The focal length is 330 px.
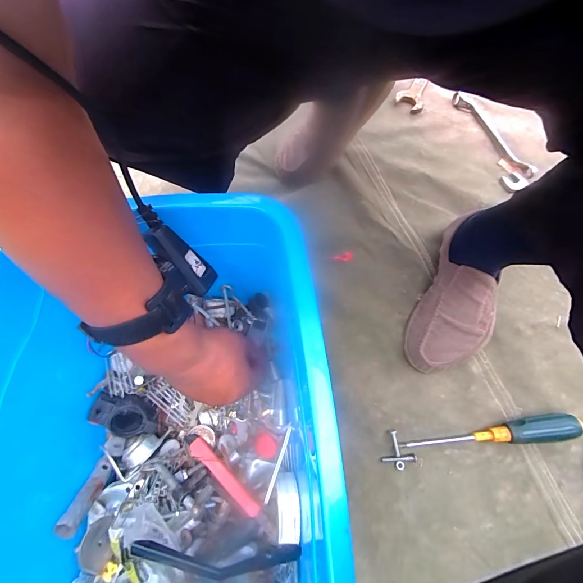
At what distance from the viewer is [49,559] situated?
1.028 feet

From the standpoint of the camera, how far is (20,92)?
0.161m

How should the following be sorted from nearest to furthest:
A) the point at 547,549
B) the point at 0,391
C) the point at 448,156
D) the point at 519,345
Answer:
the point at 0,391, the point at 547,549, the point at 519,345, the point at 448,156

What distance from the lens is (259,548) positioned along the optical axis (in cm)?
31.4

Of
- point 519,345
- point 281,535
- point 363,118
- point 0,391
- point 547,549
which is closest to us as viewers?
point 0,391

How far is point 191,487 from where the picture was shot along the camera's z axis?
364 millimetres

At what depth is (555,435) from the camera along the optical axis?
40.6 cm

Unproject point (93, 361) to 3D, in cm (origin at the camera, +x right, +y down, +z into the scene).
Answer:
(-25.0, 8.8, 41.8)

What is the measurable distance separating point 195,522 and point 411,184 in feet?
1.865

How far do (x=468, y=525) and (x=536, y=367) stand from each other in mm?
228

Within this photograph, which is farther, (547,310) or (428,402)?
(547,310)

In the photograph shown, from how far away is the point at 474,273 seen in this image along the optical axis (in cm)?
42.7

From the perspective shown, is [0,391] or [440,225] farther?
[440,225]

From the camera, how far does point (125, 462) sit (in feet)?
1.183

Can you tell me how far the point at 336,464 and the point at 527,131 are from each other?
717 millimetres

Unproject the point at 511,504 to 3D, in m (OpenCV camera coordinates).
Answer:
(0.266, 0.257, 0.400)

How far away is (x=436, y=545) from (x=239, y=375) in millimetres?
319

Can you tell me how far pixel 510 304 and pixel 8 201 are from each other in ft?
1.896

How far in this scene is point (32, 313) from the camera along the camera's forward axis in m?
0.309

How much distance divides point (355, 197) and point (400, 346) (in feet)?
0.840

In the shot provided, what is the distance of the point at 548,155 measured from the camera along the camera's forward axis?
1.978 ft

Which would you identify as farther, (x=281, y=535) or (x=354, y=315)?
(x=354, y=315)

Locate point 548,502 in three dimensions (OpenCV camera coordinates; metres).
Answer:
(0.313, 0.257, 0.404)
